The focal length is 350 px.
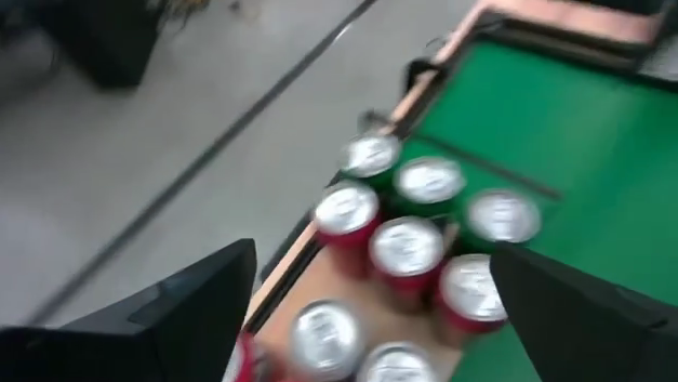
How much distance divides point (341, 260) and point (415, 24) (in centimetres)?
198.8

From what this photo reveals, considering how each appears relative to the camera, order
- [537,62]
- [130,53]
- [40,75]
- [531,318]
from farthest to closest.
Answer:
[40,75] → [130,53] → [537,62] → [531,318]

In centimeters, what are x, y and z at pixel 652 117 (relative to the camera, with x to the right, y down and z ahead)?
(47.4, -11.1, 52.0)

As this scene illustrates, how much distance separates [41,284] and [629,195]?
1968 mm

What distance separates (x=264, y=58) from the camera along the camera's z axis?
79.75 inches

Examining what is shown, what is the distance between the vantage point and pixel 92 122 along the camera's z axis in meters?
1.935

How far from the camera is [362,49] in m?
1.961

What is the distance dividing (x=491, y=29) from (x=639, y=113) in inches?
11.05

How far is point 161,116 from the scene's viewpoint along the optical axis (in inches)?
74.33

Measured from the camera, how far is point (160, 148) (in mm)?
1770

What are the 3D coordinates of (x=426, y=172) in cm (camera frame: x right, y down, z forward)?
(8.2, -1.7, 32.6)

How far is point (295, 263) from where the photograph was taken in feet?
1.515

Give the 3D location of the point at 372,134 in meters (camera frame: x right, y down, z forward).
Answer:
(0.034, -0.057, 0.358)

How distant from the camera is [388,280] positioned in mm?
305

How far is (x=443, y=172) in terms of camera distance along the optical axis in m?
0.324

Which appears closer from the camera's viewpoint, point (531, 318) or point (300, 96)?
point (531, 318)

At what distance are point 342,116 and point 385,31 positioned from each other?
66.6 cm

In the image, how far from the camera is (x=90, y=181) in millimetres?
1724

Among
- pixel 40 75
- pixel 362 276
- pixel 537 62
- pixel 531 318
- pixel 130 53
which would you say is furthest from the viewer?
pixel 40 75

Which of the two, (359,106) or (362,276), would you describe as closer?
(362,276)

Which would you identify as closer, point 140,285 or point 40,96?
point 140,285

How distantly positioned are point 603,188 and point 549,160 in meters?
0.077

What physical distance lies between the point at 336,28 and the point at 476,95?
1711 mm
